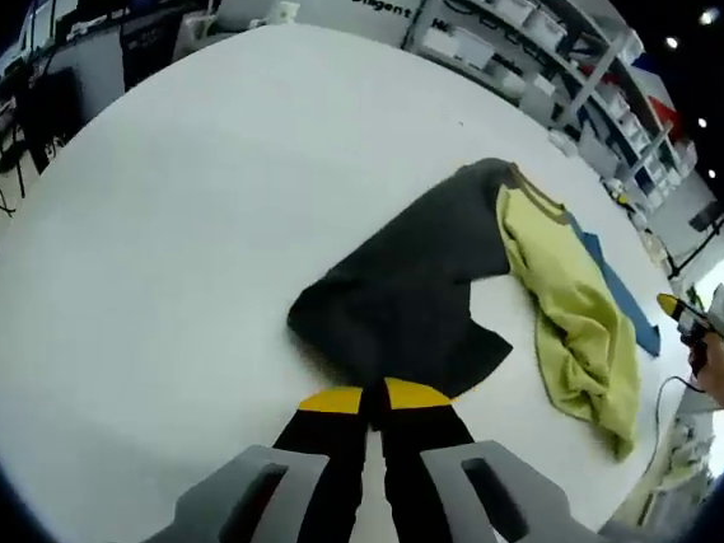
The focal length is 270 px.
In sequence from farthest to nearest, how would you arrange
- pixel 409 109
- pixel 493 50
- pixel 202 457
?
pixel 493 50
pixel 409 109
pixel 202 457

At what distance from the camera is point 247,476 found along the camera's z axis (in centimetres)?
4.8

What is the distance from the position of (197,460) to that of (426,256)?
17.9 cm

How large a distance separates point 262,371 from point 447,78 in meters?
0.837

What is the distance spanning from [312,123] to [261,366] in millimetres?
227

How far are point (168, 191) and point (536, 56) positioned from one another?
10.380 feet

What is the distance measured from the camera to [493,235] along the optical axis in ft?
0.705

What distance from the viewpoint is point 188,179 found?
15.9 cm

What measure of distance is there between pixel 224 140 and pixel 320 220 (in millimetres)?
119

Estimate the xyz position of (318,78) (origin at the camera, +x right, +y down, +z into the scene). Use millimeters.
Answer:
(-64, -278, 314)

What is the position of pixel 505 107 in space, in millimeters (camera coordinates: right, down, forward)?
(496, -560, 706)

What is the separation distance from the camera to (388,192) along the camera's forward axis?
21.4cm

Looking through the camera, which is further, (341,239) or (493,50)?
(493,50)

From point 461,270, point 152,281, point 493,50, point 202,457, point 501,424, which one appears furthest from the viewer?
point 493,50

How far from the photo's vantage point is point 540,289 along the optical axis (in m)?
0.189

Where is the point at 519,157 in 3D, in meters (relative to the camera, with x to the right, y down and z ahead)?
(0.295, -0.211, 0.409)

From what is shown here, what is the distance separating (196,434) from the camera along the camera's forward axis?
0.296 ft

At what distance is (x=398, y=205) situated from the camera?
21.0cm

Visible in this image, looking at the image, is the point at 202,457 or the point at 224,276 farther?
the point at 224,276

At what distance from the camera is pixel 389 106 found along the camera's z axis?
0.322m

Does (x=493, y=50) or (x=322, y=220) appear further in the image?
(x=493, y=50)

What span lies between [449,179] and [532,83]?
7.584ft

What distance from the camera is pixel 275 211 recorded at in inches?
6.64
